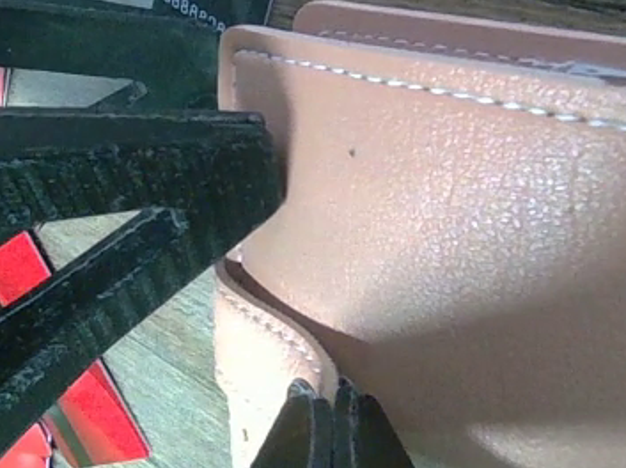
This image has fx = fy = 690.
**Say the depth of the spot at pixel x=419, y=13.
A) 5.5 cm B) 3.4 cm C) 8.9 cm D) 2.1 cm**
C)

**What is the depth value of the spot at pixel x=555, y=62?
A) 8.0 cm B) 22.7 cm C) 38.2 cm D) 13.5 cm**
A)

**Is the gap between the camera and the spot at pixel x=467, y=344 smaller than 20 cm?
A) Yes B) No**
A)

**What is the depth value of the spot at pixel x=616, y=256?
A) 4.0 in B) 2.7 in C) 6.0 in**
B)

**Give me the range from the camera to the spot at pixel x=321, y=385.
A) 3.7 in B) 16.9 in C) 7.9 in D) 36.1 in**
A)

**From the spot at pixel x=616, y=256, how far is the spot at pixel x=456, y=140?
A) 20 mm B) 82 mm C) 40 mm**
A)

